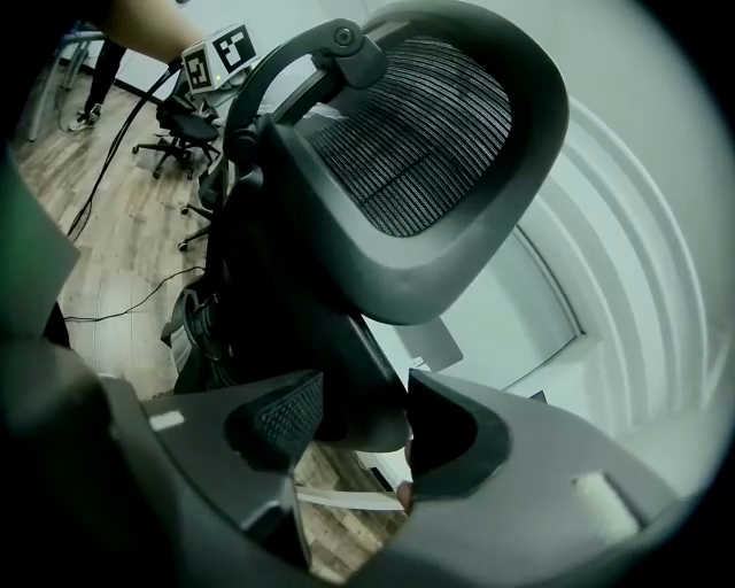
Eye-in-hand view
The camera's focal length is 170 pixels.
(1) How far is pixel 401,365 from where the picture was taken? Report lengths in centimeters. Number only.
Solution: 80.6
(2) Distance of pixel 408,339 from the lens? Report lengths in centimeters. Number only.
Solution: 87.7
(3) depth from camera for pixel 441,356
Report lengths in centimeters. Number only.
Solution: 80.8
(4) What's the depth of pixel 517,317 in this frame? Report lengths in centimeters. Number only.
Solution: 86.8
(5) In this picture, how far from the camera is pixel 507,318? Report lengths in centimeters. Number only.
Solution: 89.6
